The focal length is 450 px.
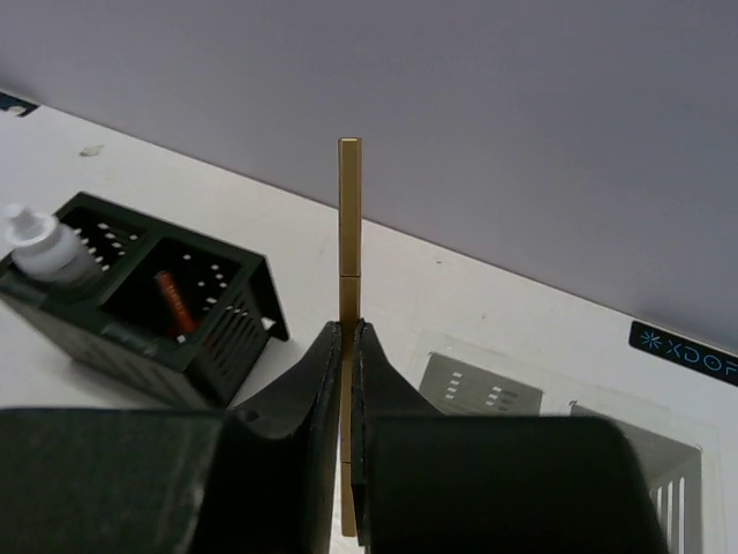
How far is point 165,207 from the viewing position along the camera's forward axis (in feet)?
1.844

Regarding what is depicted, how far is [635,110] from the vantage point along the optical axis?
32.4cm

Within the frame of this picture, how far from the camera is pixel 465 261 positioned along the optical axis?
20.09 inches

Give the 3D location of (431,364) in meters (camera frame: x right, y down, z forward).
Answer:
(0.041, 0.053, 0.301)

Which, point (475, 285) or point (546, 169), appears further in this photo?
point (475, 285)

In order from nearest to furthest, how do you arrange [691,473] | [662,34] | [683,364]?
[691,473] → [662,34] → [683,364]

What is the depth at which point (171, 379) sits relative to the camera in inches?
12.44

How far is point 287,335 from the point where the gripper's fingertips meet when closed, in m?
0.308

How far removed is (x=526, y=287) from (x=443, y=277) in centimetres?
9.0

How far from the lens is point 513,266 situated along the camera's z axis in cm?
49.4

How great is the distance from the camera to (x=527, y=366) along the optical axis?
0.968 feet

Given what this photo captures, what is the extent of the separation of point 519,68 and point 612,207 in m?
0.146

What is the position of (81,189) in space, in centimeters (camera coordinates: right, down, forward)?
(-37.5, -12.2, 58.1)

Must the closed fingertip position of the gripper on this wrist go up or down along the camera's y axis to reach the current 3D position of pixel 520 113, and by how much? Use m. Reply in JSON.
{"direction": "up", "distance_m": 0.155}

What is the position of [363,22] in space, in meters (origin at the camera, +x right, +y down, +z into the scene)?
(-0.005, -0.215, 0.370)

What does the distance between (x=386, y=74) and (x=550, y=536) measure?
1.370 ft

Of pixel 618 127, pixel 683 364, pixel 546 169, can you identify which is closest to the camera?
pixel 618 127

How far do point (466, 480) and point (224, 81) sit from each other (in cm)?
54.2

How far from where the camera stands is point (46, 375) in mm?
430

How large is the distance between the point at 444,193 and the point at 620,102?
0.589 feet

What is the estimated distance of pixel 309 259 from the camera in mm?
513

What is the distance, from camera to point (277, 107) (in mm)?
483

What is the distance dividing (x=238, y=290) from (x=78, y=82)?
0.503 metres

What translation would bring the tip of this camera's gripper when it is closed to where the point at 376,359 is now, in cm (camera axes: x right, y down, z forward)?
(0.8, 0.2, -4.0)

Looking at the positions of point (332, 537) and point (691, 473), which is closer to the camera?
point (691, 473)

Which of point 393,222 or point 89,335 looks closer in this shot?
point 89,335

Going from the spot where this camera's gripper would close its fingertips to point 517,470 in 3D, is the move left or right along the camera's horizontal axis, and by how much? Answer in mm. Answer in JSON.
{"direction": "right", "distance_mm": 17}
